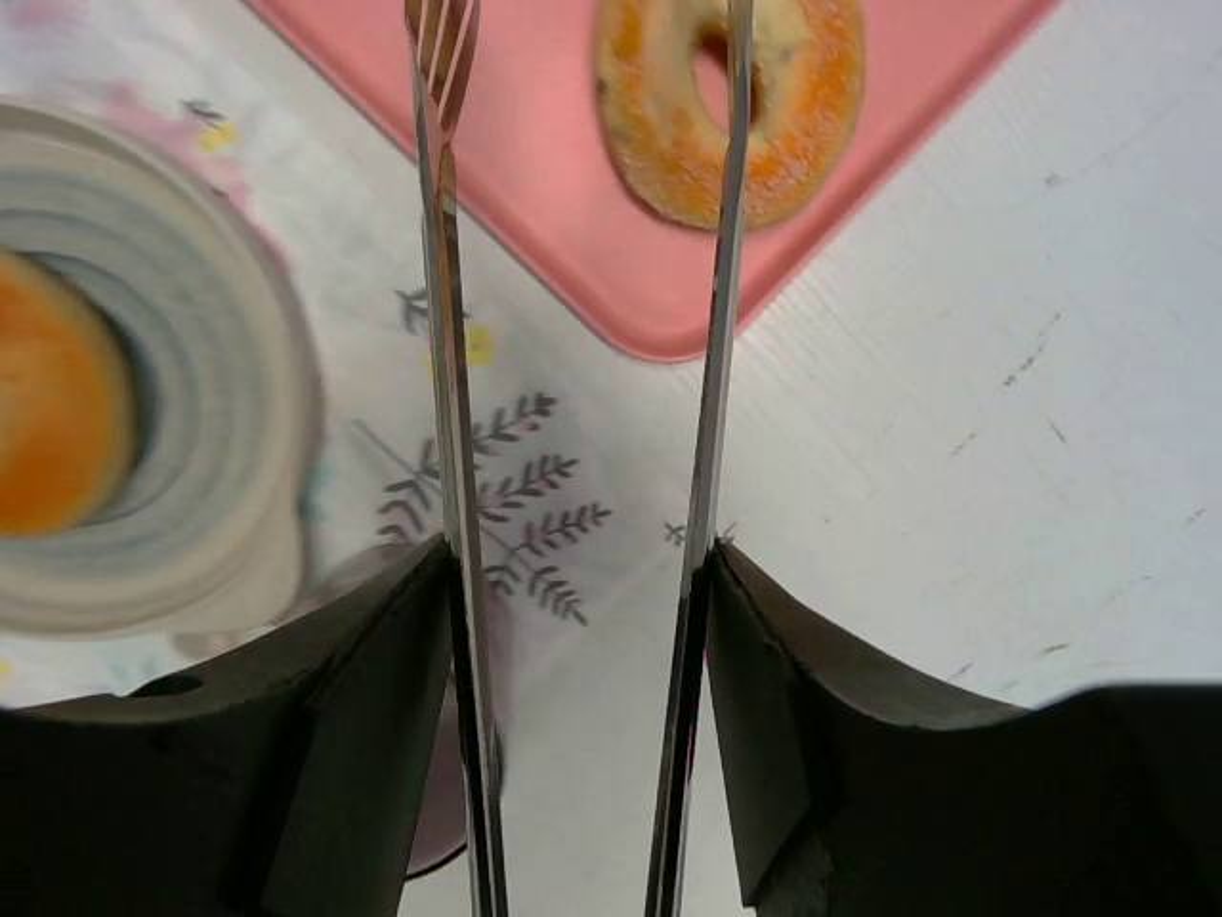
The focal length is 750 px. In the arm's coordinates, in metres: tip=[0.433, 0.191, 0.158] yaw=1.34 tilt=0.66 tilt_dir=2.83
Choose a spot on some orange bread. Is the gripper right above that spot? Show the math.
Orange bread: pixel (65, 381)
Spot straight below the gripper: (572, 430)
Error right in the image ≈ -0.160 m
Error up in the image ≈ 0.023 m
Image right, in the arm's axes = (cos(yaw), sin(yaw)) = (cos(1.34), sin(1.34)) = (0.229, 0.973)
Image up, in the arm's axes = (-sin(yaw), cos(yaw)) = (-0.973, 0.229)
Move = error right · image right + error up · image up = -0.160 · (0.229, 0.973) + 0.023 · (-0.973, 0.229) = (-0.059, -0.150) m
Goal = tip + move = (0.433, 0.191) + (-0.059, -0.150) = (0.374, 0.041) m
Length of the move = √((-0.059)² + (-0.150)²) = 0.161 m
Lined up (within 0.02 m)? 0.161 ≥ 0.02, so no
